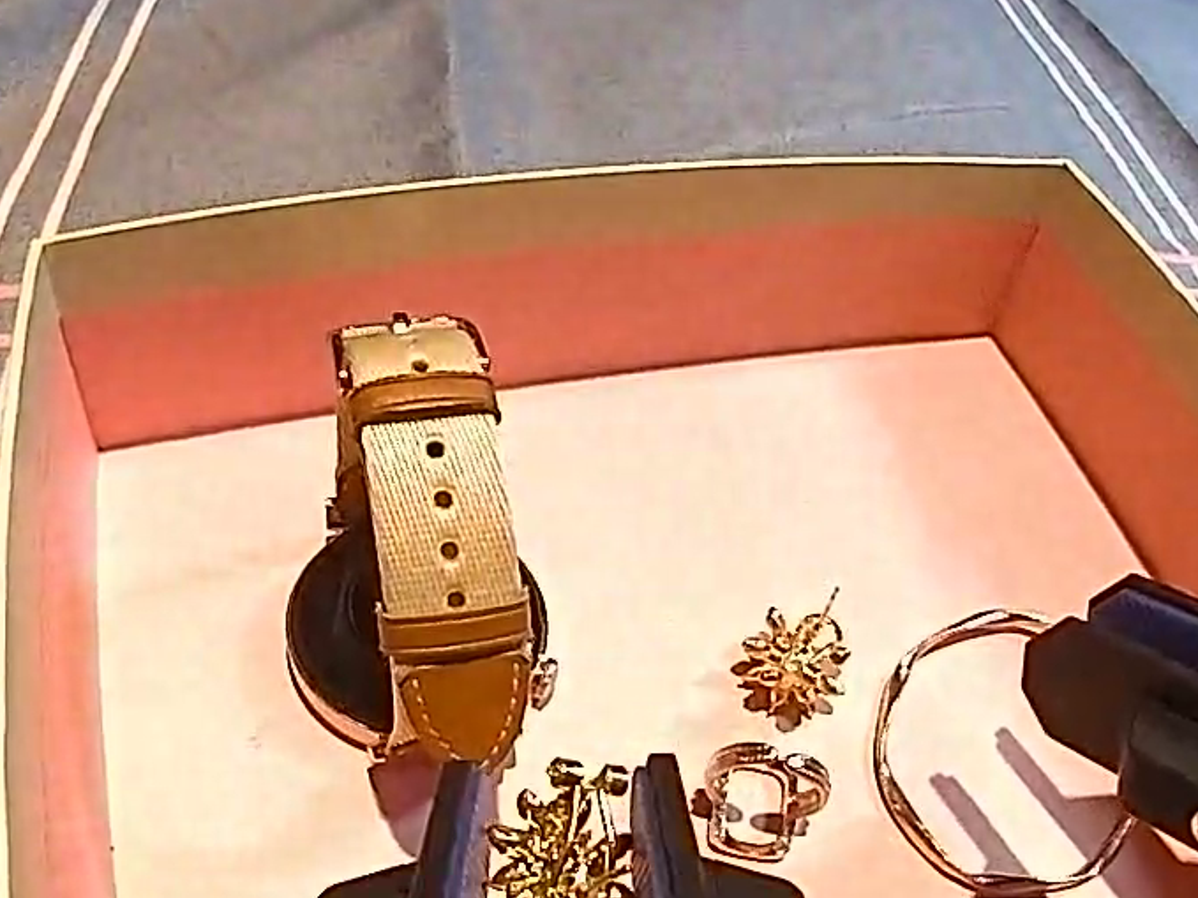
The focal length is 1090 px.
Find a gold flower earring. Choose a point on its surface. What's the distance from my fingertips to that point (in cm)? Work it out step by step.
Where the fingertips would meet: at (562, 794), depth ~ 13.1 cm
Gold flower earring: at (789, 666), depth ~ 16.8 cm
Forward = object depth - fingertip depth = 16.8 - 13.1 = 3.7 cm
Right of the fingertips ~ 3.6 cm
Down from the fingertips ~ -1.0 cm
Total distance = sqrt(forward**2 + right**2 + down**2) = sqrt(3.7**2 + 3.6**2 + (-1.0)**2) = 5.3 cm
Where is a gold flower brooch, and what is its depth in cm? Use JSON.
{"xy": [560, 845], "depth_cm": 12.5}
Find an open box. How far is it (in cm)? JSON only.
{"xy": [551, 193], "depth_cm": 17.4}
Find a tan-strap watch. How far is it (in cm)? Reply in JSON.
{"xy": [427, 542], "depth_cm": 12.3}
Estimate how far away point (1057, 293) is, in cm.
21.0
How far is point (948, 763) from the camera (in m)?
0.17
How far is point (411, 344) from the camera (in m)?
0.13
